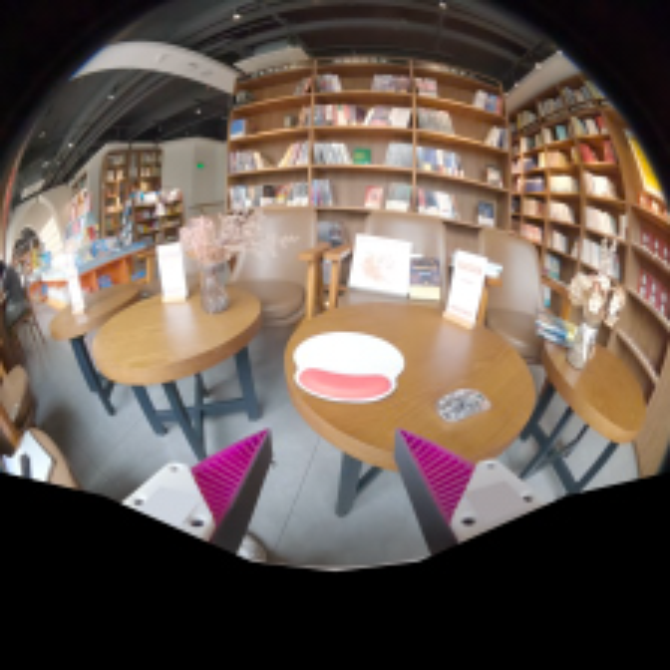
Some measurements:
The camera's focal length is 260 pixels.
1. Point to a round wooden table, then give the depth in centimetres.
(390,420), 41 centimetres
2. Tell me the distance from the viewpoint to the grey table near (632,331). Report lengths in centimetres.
I can't tell, because I don't see any grey table.
